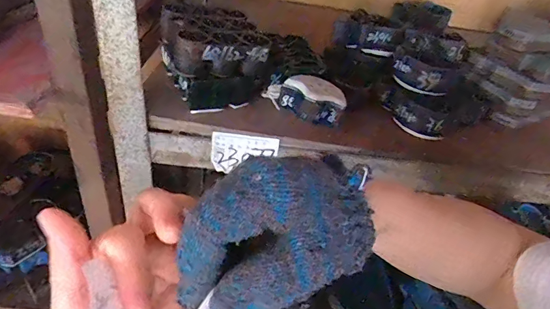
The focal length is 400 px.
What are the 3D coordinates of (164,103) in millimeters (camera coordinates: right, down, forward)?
(-138, -63, 496)

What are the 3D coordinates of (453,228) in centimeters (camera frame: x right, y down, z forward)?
(13.7, 5.7, 30.8)

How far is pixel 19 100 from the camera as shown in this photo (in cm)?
42.8

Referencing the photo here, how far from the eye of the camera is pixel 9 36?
50.0 centimetres

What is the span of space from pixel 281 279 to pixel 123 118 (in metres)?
0.281

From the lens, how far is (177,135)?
42.2cm

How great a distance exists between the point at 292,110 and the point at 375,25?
179 millimetres

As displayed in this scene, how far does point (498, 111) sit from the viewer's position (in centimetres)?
47.9

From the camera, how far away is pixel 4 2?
0.490 metres

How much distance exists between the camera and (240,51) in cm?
39.6

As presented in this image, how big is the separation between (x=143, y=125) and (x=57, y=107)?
0.478ft

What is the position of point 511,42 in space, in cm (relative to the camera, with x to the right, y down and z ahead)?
(27.3, -12.9, 45.0)

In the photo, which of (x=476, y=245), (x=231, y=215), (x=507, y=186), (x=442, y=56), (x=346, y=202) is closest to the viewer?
(x=231, y=215)

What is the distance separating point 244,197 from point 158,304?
3.69 inches

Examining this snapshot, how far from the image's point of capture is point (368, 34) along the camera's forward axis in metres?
0.526

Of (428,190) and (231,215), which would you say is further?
(428,190)

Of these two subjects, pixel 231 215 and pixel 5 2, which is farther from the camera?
pixel 5 2

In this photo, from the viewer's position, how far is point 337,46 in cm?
53.9

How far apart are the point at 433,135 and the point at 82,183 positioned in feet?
1.520

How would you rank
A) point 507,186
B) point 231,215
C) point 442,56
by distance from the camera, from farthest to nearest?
point 442,56 → point 507,186 → point 231,215

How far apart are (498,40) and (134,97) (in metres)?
0.415

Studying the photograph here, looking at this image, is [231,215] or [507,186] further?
[507,186]

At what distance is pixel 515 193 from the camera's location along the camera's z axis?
45.4cm
